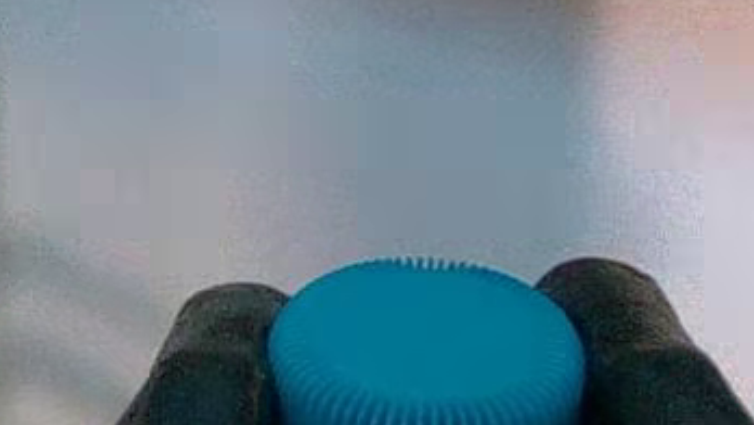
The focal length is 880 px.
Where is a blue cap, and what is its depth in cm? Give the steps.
Location: (427, 410)
Opposite edges: (280, 413), (577, 413)
Span in pixels = 577 − 280 = 297 px
True span ≈ 2.5 cm
Depth = focal length × true span ÷ span in pixels = 880 × 2.5 ÷ 297 = 7.4 cm
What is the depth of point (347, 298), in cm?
8.6
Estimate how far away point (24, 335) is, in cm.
31.8
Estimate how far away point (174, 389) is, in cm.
7.2
